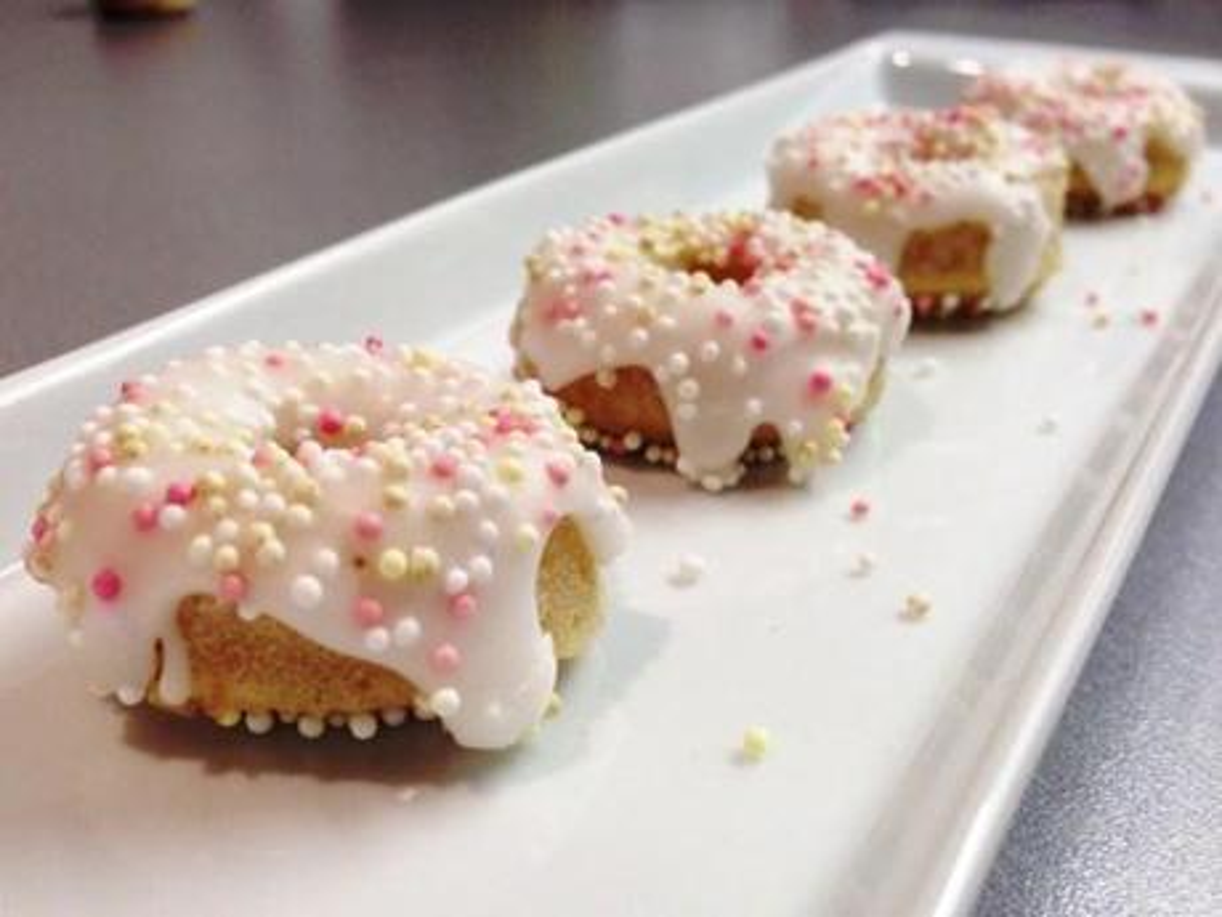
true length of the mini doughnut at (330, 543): 0.05 meters
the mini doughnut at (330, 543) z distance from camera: 0.20 meters
